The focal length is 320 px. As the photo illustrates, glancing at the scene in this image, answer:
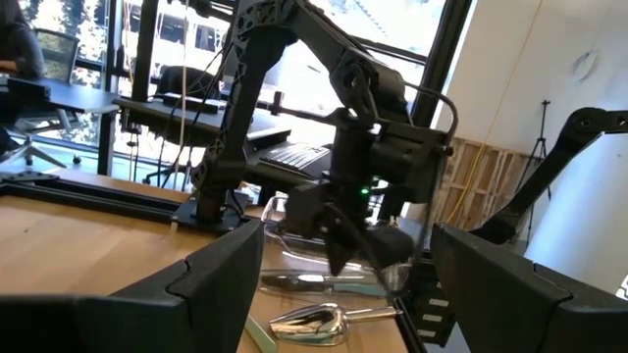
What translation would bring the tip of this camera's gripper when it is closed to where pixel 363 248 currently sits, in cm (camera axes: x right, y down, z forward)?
(4.6, 6.3, 27.0)

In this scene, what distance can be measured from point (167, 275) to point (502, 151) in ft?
11.839

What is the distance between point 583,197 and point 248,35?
3220mm

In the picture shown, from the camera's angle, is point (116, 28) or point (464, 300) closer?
point (464, 300)

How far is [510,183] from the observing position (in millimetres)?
3300

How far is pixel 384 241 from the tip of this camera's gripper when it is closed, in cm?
26.2

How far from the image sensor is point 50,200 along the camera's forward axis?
60.0 cm

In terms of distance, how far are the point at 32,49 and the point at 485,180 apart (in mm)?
3996

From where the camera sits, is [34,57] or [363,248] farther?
[34,57]

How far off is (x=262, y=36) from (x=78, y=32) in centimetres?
336.0

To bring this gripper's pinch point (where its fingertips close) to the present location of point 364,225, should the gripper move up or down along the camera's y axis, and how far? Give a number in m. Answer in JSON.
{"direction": "down", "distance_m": 0.036}

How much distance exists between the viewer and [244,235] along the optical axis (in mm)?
90

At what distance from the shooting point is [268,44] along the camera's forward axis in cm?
51.9

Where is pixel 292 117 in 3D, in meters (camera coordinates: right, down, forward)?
(-0.254, -0.659, 3.353)

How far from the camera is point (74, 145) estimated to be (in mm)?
3067

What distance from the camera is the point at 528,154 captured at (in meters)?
3.024

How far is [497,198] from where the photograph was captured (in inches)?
133.22

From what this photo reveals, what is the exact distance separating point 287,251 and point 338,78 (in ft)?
1.243

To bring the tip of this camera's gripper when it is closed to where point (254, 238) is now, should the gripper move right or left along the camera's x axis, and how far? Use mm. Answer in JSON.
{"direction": "left", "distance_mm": 29}

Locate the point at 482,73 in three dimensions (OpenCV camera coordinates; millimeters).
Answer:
(1439, -928, 2743)

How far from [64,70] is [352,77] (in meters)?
3.042

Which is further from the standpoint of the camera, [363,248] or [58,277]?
[58,277]

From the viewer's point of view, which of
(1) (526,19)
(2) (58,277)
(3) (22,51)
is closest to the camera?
(2) (58,277)

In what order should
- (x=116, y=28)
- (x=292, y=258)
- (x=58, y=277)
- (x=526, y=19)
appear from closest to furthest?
(x=58, y=277) < (x=292, y=258) < (x=526, y=19) < (x=116, y=28)

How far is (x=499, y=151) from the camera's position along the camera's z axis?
317.4 cm

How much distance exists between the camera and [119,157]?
2.520 metres

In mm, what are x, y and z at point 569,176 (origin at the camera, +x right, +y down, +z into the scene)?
(2299, -24, 2858)
